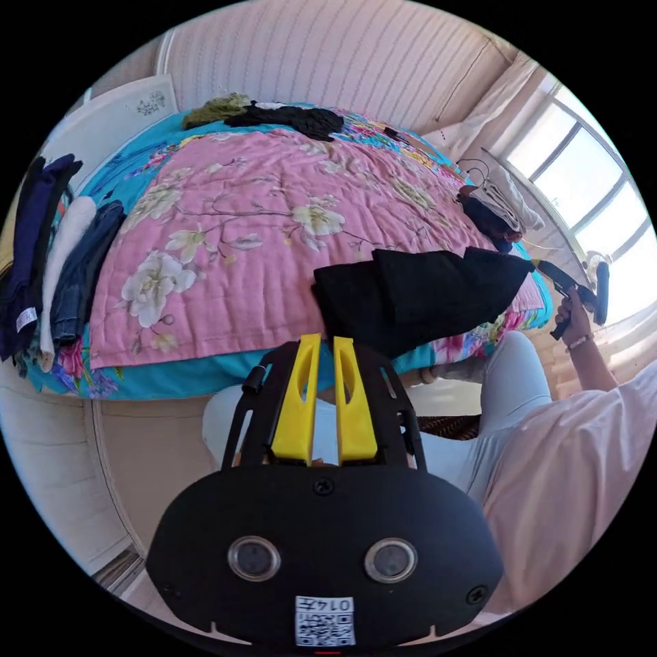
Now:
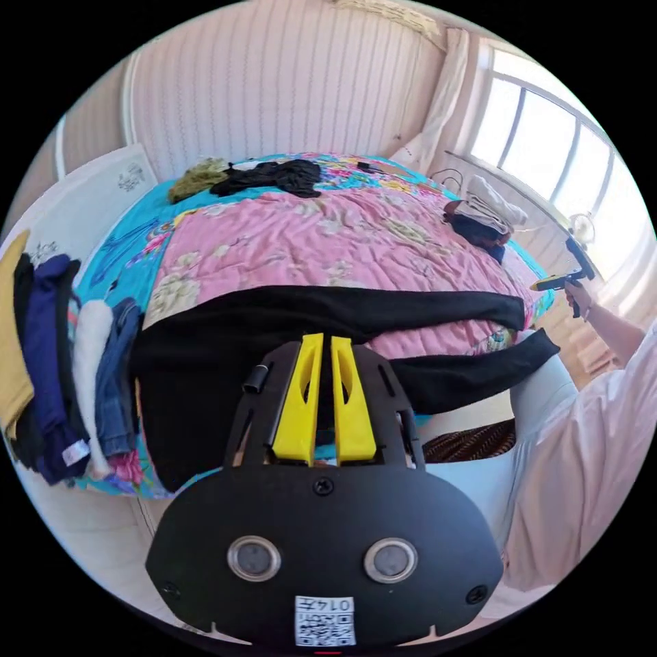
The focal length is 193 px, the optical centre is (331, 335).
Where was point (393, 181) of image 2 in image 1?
[417, 153]
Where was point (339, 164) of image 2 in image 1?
[365, 124]
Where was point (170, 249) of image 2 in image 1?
[167, 164]
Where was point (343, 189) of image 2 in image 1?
[359, 143]
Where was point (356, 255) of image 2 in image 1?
[348, 195]
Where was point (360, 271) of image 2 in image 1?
[346, 208]
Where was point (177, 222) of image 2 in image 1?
[183, 143]
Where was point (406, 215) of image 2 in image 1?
[417, 182]
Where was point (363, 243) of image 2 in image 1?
[360, 189]
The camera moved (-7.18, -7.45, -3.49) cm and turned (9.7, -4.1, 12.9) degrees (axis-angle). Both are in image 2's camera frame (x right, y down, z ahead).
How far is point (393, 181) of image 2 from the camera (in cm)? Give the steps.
Same point in image 1: (417, 153)
Lens distortion: too large to triangulate
Depth: about 112.5 cm
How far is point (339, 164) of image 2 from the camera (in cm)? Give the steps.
Same point in image 1: (365, 124)
Lens distortion: too large to triangulate
Depth: about 122.8 cm
